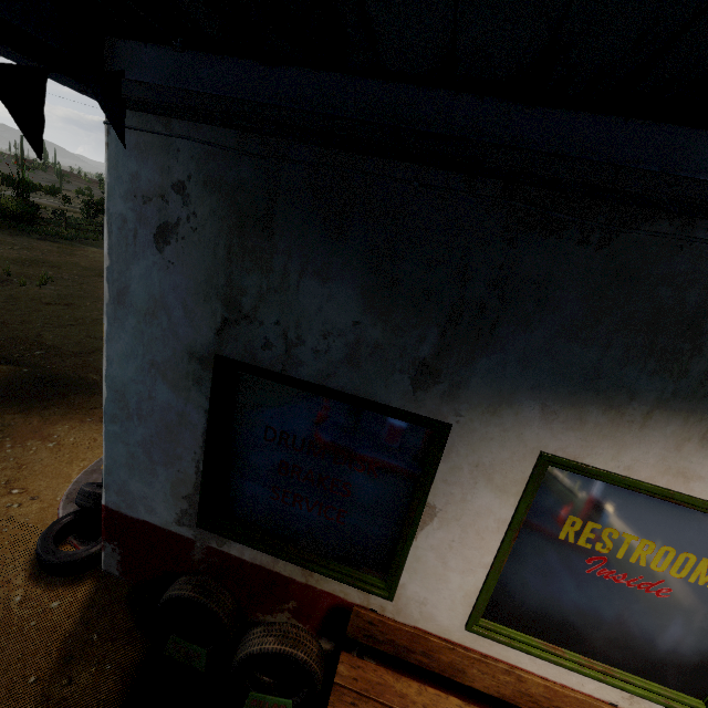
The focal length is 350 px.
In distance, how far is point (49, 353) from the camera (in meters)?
7.35

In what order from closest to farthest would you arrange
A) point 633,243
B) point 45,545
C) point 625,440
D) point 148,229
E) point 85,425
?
point 633,243, point 625,440, point 148,229, point 45,545, point 85,425

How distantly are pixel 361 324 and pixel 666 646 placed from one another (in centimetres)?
306

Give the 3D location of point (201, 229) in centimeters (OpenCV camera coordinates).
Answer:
(-102, -84, 238)

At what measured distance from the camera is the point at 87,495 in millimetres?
3701

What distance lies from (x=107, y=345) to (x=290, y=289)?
5.33 feet

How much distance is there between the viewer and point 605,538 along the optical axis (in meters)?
2.35

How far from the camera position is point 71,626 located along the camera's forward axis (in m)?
3.01

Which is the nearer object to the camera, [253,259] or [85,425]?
[253,259]

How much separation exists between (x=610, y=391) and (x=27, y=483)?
5967 millimetres

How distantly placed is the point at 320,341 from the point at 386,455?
95 centimetres

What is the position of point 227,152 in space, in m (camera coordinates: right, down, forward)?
(-0.79, -1.26, 2.21)

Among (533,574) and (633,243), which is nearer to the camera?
(633,243)

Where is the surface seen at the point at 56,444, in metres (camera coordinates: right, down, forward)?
(-4.14, 1.26, 4.93)

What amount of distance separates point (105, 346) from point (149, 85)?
1854 mm

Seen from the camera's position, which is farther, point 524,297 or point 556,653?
point 556,653

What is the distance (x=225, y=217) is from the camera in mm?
2322

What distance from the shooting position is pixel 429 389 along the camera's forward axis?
2.31 m

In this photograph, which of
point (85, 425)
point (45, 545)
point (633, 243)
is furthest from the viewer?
point (85, 425)

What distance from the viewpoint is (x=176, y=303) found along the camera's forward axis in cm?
256

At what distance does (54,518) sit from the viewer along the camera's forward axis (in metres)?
3.91

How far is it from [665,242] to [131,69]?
3.08m

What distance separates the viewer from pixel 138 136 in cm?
232
